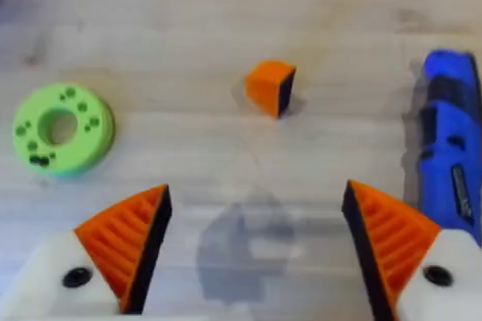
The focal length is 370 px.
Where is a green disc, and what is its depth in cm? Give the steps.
Pixel: (62, 99)
Endpoints: (19, 108), (105, 151)
Apparent size = sqrt((105 - 19)^2 + (151 - 108)^2) = 96 px
Actual size: about 9.1 cm
Distance = focal length * actual size / apparent size = 370 * 9.1 / 96 = 35.1 cm
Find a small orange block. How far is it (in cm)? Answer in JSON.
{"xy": [269, 81], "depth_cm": 28.0}
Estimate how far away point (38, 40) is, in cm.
38.1
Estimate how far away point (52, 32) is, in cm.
38.2
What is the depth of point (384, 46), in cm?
36.7
